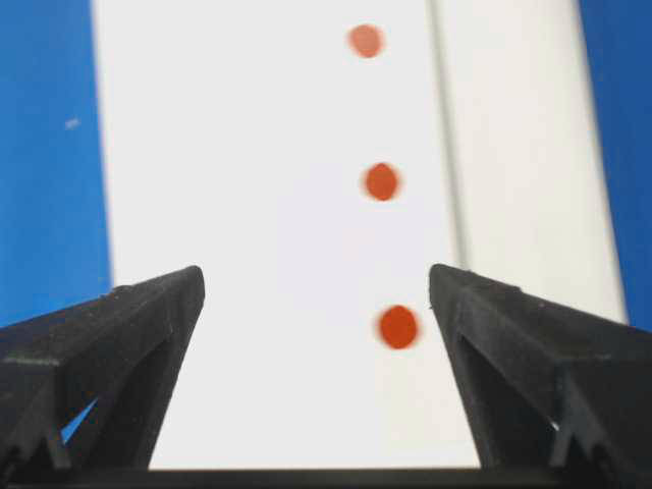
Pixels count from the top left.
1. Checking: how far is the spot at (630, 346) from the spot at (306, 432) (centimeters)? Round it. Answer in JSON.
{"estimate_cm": 21}
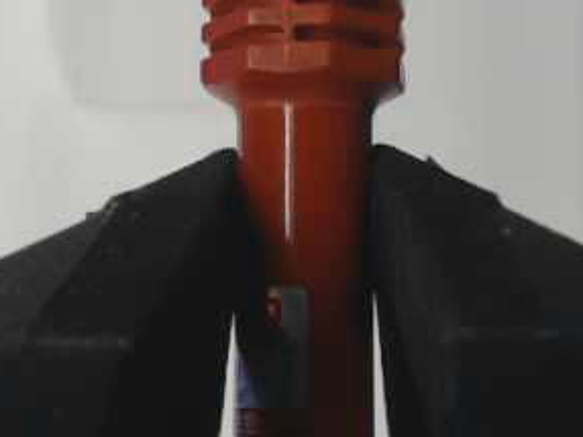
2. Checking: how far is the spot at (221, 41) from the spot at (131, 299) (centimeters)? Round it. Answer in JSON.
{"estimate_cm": 6}
